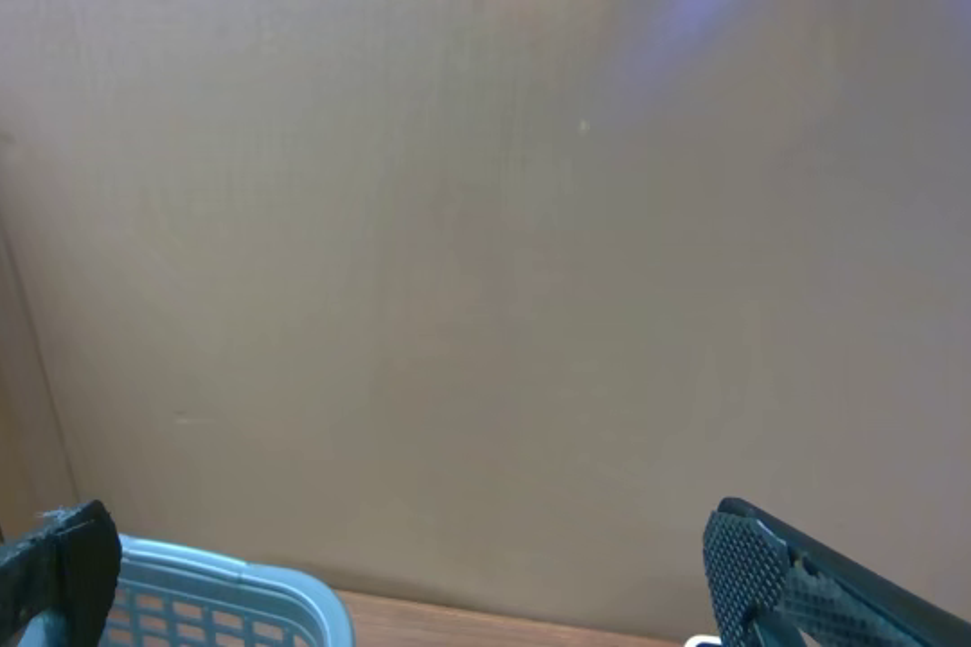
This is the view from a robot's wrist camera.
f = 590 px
Straight-line range from the fingertips to the basket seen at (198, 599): 0.44 m.
